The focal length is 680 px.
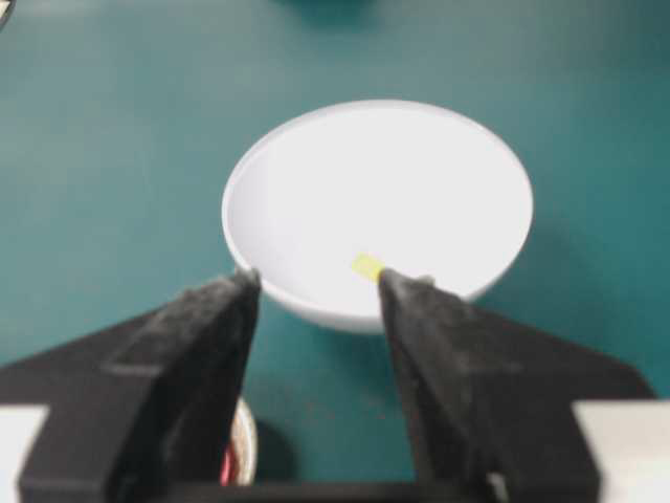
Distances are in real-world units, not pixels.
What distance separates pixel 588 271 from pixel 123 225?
0.296 m

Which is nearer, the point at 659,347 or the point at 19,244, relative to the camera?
the point at 659,347

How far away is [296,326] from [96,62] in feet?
1.207

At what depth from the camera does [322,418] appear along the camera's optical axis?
0.343 metres

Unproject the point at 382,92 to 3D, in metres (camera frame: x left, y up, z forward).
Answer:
(-0.040, 0.133, 0.534)

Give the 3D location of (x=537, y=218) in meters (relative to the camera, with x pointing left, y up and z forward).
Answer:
(-0.131, 0.027, 0.433)

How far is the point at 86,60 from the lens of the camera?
61.6 cm

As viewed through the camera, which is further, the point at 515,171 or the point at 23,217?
the point at 23,217

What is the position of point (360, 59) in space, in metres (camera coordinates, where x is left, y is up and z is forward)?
(-0.024, 0.171, 0.574)

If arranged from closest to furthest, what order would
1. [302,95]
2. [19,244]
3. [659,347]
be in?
1. [659,347]
2. [19,244]
3. [302,95]

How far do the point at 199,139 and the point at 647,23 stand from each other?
1.250ft

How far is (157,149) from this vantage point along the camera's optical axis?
510mm

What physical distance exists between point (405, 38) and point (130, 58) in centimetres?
24.7

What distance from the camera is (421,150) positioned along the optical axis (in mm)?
420

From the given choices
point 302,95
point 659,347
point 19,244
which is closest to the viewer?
point 659,347

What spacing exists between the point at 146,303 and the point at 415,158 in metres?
0.186

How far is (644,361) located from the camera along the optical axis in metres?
0.355

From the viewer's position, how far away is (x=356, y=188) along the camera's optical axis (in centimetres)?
43.1

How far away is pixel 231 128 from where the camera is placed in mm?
523

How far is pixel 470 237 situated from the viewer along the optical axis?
1.279 feet

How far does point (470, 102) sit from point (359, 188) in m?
0.141

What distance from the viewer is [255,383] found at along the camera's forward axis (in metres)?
0.359

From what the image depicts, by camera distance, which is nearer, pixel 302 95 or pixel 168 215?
pixel 168 215
